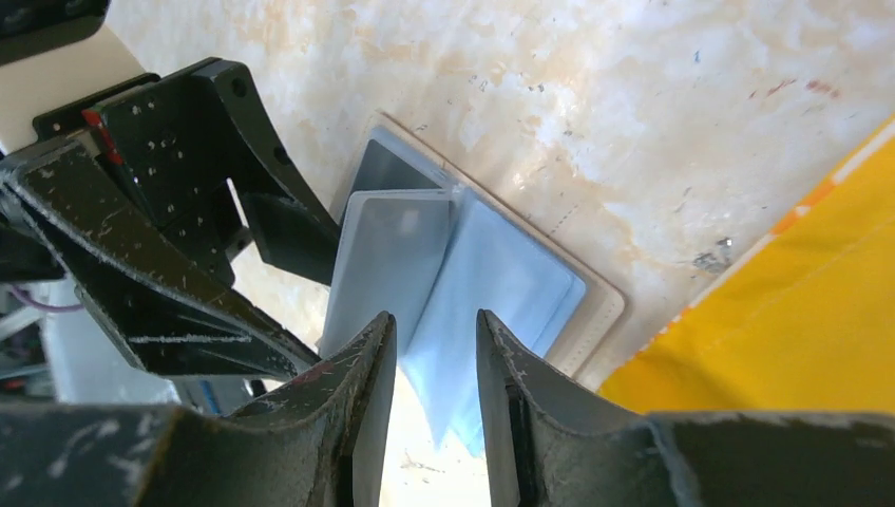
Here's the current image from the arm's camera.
Give the distance from the end effector fingertips to the yellow garment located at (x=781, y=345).

10.1 cm.

